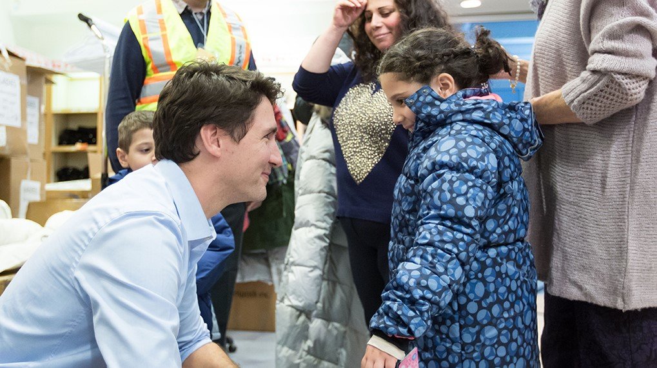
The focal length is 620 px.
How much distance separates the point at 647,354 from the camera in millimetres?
1255

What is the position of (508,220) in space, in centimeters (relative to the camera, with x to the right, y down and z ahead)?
(37, 7, 128)

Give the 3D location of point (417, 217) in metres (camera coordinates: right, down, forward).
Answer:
(0.18, 0.07, 1.26)

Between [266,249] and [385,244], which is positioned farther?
[266,249]

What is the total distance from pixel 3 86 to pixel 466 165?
199cm

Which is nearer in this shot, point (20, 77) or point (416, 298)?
point (416, 298)

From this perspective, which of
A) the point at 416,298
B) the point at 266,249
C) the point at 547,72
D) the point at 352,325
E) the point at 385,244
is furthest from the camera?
the point at 266,249

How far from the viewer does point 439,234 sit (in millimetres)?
1157

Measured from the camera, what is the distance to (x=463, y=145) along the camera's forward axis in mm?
1228

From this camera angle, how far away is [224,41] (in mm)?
1967

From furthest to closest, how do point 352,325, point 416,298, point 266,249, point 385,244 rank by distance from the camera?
point 266,249
point 352,325
point 385,244
point 416,298

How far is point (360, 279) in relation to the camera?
1885 mm

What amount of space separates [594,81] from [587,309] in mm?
490

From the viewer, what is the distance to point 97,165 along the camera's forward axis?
530cm

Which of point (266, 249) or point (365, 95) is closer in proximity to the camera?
point (365, 95)

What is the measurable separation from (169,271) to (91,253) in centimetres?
11

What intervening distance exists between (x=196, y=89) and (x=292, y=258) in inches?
49.5

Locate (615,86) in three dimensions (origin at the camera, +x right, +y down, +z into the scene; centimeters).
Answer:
(55, -19, 120)

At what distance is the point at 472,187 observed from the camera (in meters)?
1.19

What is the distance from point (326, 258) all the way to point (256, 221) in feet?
3.01

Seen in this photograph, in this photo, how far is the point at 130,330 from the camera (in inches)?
32.5

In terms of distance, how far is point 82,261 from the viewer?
33.9 inches

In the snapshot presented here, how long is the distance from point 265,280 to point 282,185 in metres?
0.55
